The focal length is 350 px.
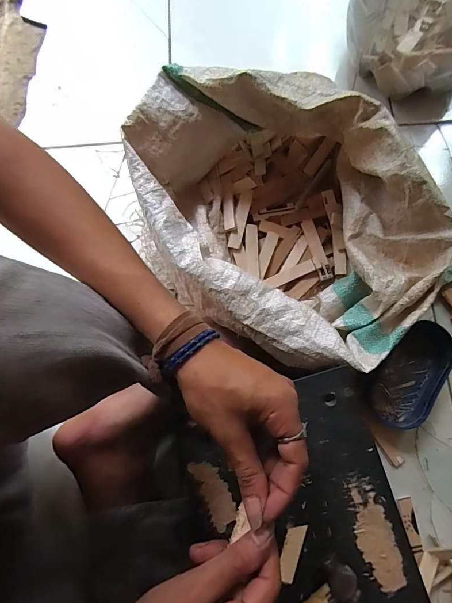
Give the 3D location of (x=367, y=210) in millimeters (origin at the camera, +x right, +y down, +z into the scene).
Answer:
(192, -121, 459)

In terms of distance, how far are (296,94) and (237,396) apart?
381 mm

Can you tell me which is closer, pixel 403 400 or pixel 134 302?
pixel 134 302

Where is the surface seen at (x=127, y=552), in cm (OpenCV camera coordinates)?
(-11.2, 29.4, 42.5)

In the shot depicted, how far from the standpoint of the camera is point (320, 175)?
554 millimetres

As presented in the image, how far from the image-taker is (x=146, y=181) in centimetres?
46.6

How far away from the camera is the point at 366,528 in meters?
0.33

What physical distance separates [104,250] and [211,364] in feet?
0.38

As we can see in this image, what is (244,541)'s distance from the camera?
250 millimetres

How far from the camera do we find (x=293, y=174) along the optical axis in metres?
0.57

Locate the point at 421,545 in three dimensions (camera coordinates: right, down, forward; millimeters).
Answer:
(256, 318, 418)

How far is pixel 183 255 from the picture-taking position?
0.45 meters

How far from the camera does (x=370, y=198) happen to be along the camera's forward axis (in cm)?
48.1

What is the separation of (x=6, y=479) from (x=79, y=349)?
0.27 metres

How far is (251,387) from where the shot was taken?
25.2cm

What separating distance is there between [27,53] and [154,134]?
46.6cm

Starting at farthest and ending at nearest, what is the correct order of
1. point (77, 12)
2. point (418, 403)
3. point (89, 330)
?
1. point (77, 12)
2. point (418, 403)
3. point (89, 330)

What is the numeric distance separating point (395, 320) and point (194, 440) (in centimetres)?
28.3

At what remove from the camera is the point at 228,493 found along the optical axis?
1.198 ft

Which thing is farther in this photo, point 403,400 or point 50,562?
point 403,400

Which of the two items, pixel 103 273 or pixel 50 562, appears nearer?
pixel 103 273

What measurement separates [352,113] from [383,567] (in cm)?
50.8

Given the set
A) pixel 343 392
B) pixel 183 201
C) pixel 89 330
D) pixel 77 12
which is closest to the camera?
pixel 89 330
